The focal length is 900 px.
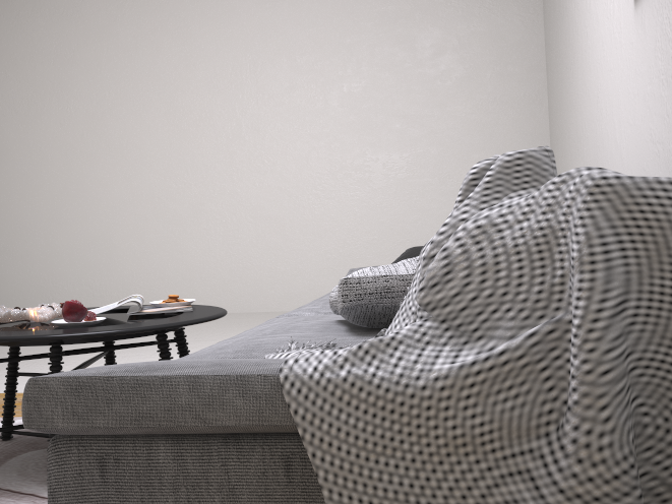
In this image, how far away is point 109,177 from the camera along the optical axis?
317 inches

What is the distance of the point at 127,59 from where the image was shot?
7974 millimetres

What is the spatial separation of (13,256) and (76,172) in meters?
0.98

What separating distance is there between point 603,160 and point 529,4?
13.5 feet

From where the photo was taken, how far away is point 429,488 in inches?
50.6

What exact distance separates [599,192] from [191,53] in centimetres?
699

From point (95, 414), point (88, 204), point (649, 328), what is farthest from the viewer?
point (88, 204)

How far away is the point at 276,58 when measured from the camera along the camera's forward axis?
25.3ft

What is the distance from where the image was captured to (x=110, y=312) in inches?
129

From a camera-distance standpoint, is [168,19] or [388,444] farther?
[168,19]

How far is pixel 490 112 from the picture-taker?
7407mm

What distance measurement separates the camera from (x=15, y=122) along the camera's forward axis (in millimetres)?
8193

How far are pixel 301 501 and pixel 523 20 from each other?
6566 mm

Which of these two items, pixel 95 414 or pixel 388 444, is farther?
pixel 95 414

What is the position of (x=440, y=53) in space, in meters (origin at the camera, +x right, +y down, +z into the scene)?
(0.88, -1.66, 7.46)

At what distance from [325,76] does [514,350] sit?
660 centimetres

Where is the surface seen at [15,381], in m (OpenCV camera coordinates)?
(-1.12, 0.45, 3.17)

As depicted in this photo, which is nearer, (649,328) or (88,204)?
(649,328)

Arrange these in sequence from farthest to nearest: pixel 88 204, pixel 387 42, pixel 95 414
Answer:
1. pixel 88 204
2. pixel 387 42
3. pixel 95 414

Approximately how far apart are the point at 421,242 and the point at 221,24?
2.58 m

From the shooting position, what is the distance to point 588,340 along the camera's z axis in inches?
47.0

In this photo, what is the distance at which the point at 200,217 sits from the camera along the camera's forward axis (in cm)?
790

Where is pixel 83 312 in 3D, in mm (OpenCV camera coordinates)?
(-793, 189, 2847)
